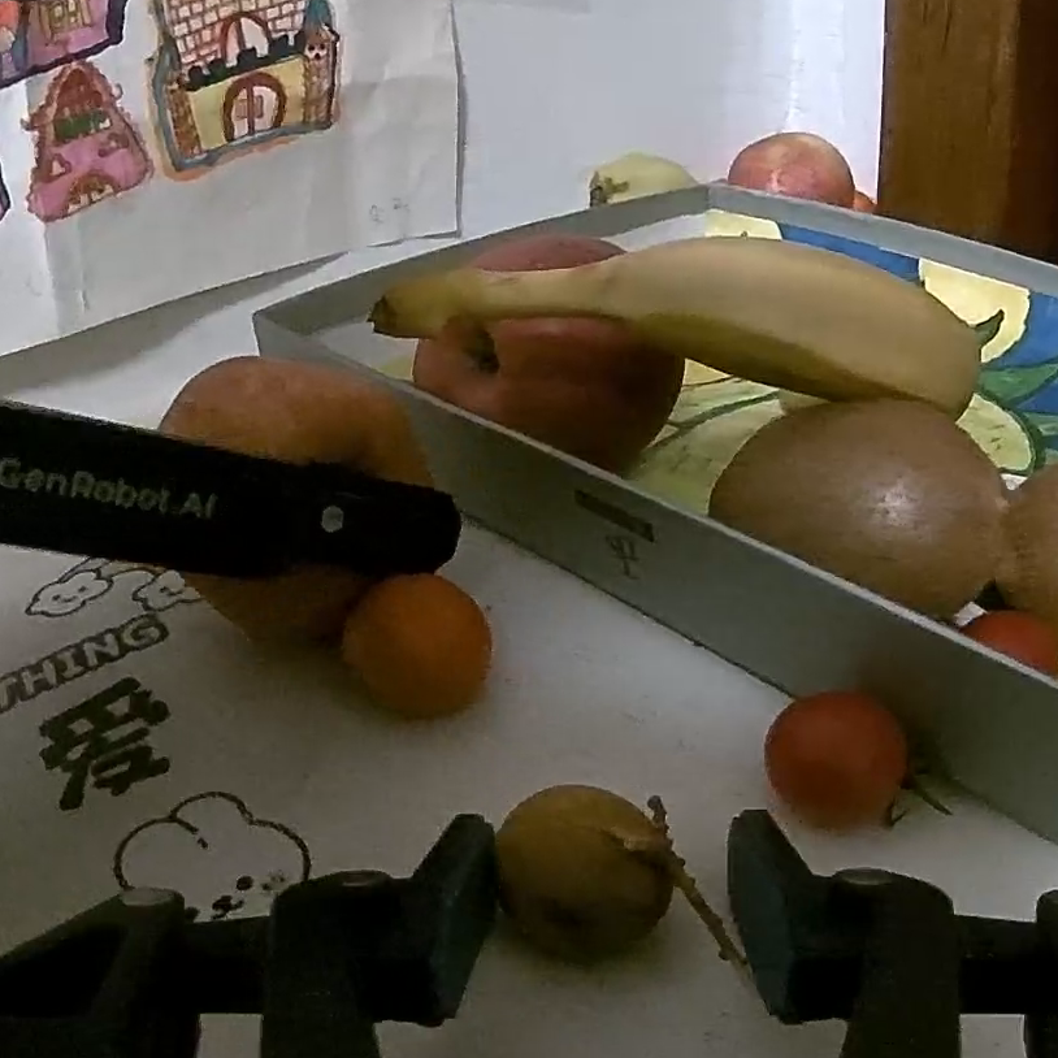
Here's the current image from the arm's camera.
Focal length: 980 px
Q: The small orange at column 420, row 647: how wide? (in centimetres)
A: 3.1cm.
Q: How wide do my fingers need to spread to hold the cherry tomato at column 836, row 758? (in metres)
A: 0.027m.
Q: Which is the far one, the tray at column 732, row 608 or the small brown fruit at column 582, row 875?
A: The tray.
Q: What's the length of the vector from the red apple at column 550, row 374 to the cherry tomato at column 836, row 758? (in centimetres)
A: 11.9cm.
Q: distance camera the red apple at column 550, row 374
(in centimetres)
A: 23.3cm.
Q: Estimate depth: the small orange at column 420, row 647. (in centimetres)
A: 18.6cm.
